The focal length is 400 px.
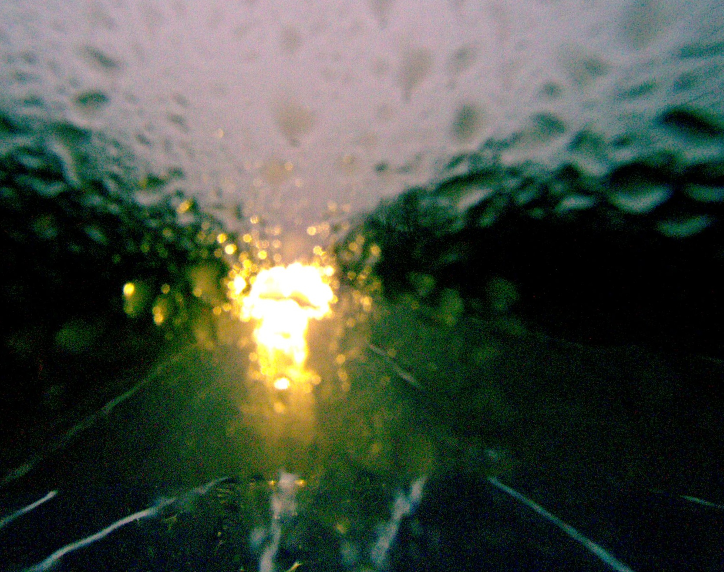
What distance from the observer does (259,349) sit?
26.0 feet

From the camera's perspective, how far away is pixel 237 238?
63.4 metres

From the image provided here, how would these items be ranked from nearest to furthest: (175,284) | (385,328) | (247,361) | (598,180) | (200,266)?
(247,361) → (385,328) → (598,180) → (175,284) → (200,266)

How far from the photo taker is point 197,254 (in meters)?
29.3

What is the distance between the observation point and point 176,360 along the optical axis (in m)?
7.38

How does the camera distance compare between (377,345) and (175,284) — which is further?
(175,284)

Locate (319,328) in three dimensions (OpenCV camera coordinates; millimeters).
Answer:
(-1335, 1254, 11692)

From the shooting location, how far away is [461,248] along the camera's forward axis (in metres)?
25.6

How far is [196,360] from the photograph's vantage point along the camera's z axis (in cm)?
739

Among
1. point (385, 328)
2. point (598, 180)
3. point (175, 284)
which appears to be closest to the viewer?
point (385, 328)

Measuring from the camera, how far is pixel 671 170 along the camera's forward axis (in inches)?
497

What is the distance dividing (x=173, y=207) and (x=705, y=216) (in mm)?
58882

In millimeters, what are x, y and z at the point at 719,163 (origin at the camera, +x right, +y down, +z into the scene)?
(8819, -3097, 11822)

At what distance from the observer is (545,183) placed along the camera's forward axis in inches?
822

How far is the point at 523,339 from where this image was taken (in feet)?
33.0

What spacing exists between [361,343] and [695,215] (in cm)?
951

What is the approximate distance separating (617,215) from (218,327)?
45.7 ft

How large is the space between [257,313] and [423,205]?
1686 inches

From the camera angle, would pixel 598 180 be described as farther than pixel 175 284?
No

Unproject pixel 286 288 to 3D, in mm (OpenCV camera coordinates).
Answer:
(-4688, 193, 23481)

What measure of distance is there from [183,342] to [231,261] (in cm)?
3603

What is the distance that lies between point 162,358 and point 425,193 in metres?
38.4

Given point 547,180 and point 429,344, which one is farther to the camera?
point 547,180
